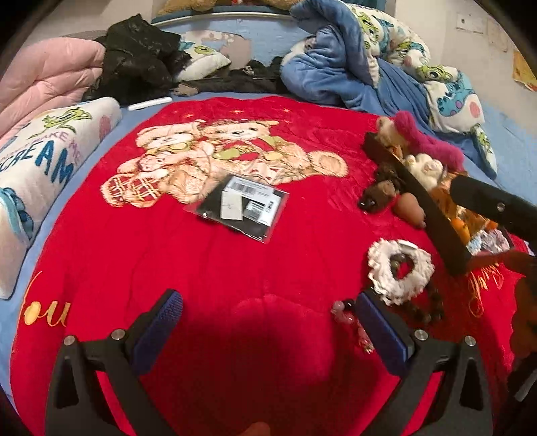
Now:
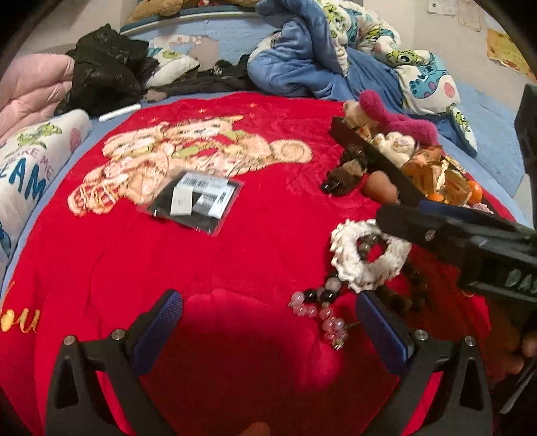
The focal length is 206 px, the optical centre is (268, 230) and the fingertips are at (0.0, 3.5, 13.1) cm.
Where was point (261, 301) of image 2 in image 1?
[308, 307]
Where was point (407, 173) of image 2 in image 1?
[435, 197]
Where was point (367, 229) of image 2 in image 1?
[398, 248]
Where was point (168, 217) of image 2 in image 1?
[217, 220]
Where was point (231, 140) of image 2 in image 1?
[270, 146]
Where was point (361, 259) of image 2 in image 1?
[393, 275]
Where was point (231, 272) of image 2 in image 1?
[280, 279]
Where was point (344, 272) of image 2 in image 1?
[379, 286]
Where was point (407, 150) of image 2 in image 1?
[436, 174]
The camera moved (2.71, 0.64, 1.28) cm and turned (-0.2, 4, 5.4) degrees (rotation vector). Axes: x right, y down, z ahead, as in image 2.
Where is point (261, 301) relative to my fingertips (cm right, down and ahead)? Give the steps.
Match in image 1: (308, 307)
Lens distortion: too large to triangulate
Depth by eye ≈ 12.3 cm
Right of the camera ≈ -0.5 cm
Down from the camera ≈ 4.4 cm
Offset = (right, down, depth) − fingertips = (-0.5, 4.4, 12.3) − (0.0, 3.5, 13.1) = (-0.5, 0.9, -0.8) cm
Would closing now pinch that exact spot? yes
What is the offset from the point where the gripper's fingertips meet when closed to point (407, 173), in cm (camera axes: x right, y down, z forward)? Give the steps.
Match in image 1: (435, 197)
Lens distortion: too large to triangulate
Depth by eye ≈ 19.5 cm
Right of the camera ≈ 16.3 cm
Down from the camera ≈ -6.6 cm
Offset = (right, down, depth) − fingertips = (16.3, -6.6, 19.5) − (0.0, 3.5, 13.1) = (16.3, -10.1, 6.4) cm
Would closing now pinch that exact spot? no
